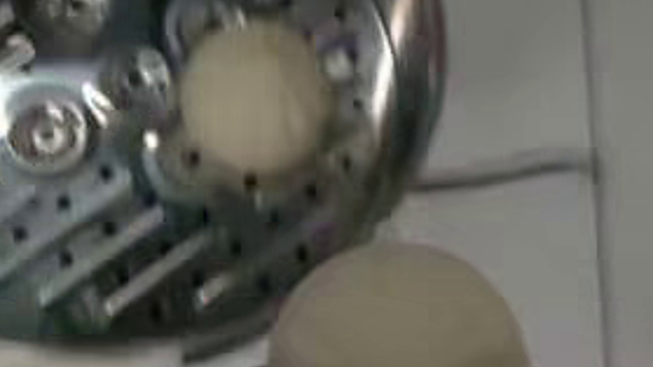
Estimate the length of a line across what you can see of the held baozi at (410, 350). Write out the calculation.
True size ≈ 7.7 cm
Edge pixels: (270, 350), (527, 350)
Size in pixels = 527 - 270 = 257 px
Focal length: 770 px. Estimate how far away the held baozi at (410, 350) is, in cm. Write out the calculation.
Distance = focal length · true size / size in pixels = 770 · 7.7 / 257 = 23.1 cm
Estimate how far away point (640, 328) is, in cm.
56.6
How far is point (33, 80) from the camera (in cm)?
38.5
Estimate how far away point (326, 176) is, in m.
0.40
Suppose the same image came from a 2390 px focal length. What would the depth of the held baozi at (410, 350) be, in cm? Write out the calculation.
Distance = focal length · true size / size in pixels = 2390 · 7.7 / 257 = 71.6 cm
